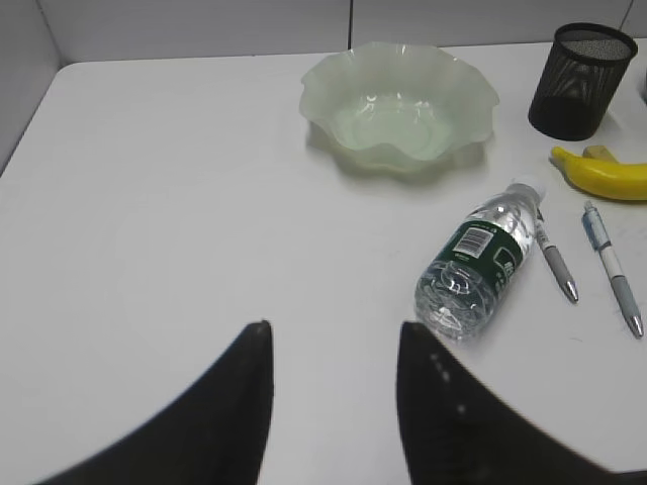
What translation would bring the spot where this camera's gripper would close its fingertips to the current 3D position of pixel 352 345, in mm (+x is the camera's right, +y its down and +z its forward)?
(20, 65, 272)

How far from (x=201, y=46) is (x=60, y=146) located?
23.4 cm

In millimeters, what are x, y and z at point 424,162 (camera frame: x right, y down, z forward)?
(97, -60, 483)

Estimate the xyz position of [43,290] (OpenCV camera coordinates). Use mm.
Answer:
(-238, 57, 427)

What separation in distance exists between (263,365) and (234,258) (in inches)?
14.04

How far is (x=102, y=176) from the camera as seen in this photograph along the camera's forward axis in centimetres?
52.5

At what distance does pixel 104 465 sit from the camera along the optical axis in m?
0.06

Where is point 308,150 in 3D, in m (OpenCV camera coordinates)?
(-0.017, -0.082, 0.557)

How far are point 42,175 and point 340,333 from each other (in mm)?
361

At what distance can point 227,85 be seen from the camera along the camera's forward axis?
2.119 feet

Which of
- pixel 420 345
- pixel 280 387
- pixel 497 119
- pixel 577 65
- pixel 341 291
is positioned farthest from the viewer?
pixel 497 119

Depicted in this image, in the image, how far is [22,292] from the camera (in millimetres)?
425

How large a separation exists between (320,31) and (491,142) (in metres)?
0.28

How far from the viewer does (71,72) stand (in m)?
0.67

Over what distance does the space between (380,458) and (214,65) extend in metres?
0.54

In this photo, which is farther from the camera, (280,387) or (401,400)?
(280,387)

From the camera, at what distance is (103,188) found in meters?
0.51

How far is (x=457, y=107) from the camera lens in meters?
0.57

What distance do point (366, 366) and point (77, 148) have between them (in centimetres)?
40.4

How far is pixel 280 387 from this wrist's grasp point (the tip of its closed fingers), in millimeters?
266

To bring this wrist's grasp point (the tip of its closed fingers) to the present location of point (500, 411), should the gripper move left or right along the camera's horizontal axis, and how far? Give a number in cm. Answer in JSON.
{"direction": "right", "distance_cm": 2.6}

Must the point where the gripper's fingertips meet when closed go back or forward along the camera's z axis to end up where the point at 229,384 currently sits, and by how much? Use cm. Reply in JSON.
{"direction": "back", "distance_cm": 3.3}

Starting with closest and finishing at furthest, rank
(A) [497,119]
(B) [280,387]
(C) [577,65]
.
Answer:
(B) [280,387]
(C) [577,65]
(A) [497,119]

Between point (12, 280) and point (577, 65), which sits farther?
point (577, 65)

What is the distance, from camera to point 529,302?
42.0 centimetres

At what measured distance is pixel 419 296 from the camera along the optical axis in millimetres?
387

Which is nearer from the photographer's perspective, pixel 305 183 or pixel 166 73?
pixel 305 183
